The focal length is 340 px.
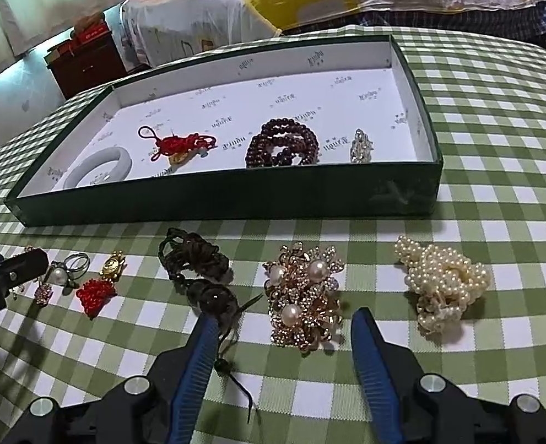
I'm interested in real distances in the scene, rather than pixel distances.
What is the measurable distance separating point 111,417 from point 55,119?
1.842 ft

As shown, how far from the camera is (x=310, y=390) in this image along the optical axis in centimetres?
11.8

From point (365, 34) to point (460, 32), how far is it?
158 millimetres

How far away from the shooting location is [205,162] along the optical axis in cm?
24.0

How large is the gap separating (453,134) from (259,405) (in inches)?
8.25

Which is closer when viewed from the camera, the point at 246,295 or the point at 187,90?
the point at 246,295

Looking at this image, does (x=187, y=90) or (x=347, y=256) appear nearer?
(x=347, y=256)

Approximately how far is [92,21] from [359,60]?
217.4 cm

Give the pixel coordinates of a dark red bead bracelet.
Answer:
(285, 142)

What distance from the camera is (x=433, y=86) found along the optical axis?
26.2 cm

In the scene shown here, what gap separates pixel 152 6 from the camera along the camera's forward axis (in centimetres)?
107.9

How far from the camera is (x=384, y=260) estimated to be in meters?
0.152

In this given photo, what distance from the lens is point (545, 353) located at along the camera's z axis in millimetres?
98

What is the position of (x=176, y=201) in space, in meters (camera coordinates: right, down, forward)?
(-0.055, -0.012, 0.188)

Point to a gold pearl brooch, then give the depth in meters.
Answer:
[306, 294], 0.134 meters

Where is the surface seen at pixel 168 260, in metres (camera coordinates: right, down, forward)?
(-0.054, 0.020, 0.167)

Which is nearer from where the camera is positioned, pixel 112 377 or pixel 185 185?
pixel 112 377

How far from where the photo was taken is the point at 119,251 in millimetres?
197

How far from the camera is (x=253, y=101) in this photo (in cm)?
29.4

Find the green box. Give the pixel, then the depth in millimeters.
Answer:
[205, 203], 186 millimeters
